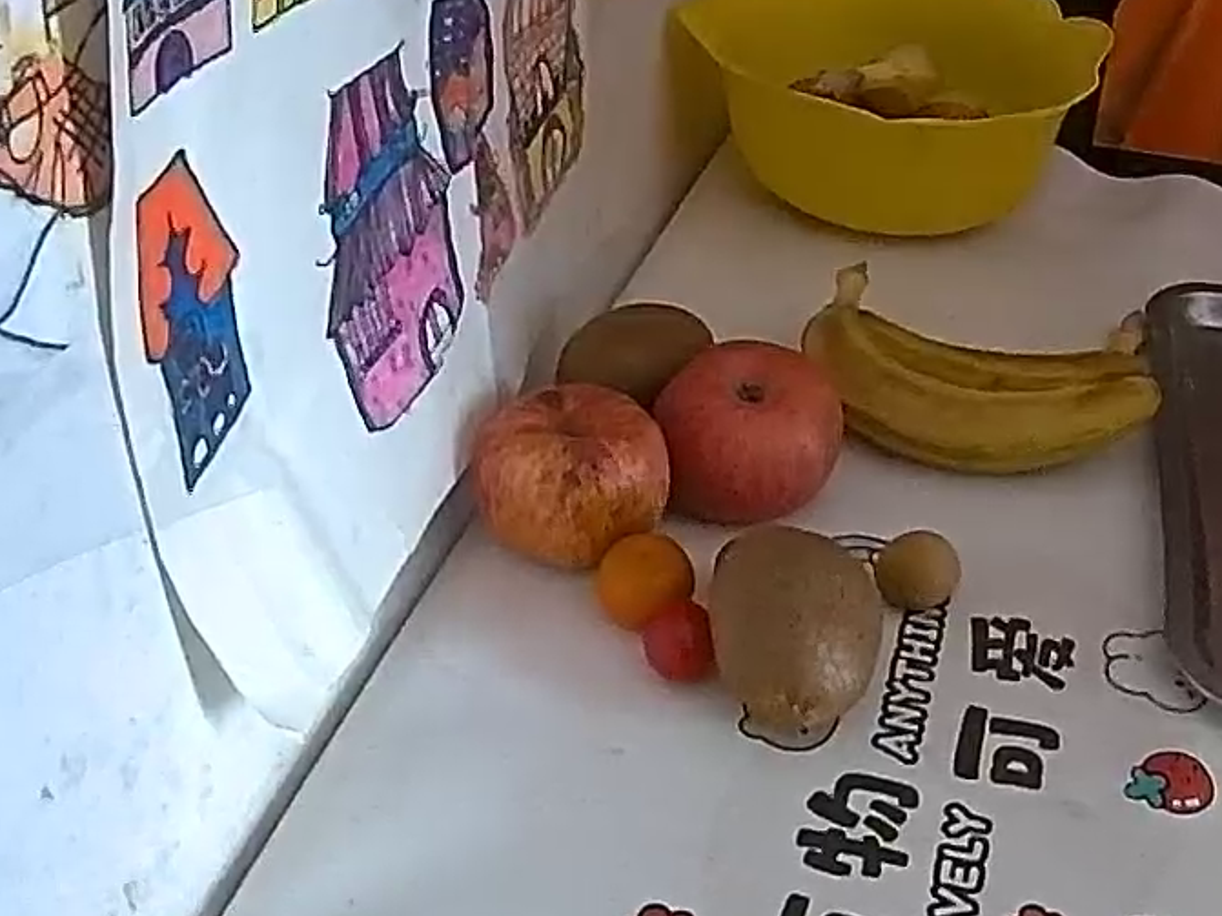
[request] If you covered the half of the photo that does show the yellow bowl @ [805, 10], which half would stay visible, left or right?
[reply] left
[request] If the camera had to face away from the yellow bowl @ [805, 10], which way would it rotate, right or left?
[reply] left
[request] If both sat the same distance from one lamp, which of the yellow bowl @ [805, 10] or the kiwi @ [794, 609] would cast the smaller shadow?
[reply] the kiwi
